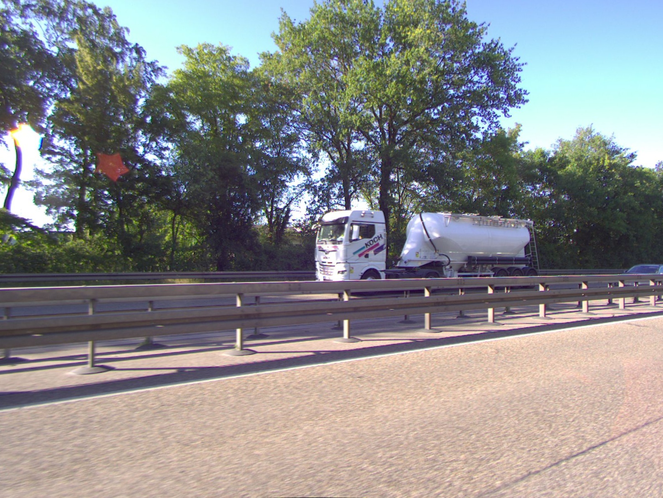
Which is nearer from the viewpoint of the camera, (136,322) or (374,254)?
(136,322)

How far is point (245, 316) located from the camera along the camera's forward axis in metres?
5.94

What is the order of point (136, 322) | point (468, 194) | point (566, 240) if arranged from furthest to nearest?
point (566, 240) → point (468, 194) → point (136, 322)

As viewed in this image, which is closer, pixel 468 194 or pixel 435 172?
pixel 435 172

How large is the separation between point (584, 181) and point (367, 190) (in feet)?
66.2

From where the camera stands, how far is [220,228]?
22.4m

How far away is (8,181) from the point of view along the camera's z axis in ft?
87.8

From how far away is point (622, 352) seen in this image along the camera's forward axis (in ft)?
21.1

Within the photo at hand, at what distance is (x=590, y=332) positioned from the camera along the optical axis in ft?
26.3

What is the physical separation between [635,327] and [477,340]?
161 inches

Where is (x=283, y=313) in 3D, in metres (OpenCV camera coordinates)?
(-0.74, 0.96, 6.24)

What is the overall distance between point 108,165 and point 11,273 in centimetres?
656

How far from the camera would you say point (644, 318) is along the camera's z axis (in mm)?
9873

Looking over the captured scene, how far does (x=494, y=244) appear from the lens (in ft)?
71.9

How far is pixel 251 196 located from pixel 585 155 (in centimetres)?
3661

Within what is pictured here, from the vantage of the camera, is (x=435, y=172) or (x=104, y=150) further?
(x=435, y=172)

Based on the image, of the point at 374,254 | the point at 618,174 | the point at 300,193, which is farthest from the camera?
the point at 618,174

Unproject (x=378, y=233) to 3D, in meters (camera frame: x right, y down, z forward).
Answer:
(1.98, -0.66, 17.48)

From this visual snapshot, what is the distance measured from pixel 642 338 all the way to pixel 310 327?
6.25 metres

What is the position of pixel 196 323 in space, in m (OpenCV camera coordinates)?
(-1.85, 0.99, 5.51)

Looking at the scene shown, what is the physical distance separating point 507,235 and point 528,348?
1720 centimetres

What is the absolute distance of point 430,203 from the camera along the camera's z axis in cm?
3238

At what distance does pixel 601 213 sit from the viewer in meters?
39.6
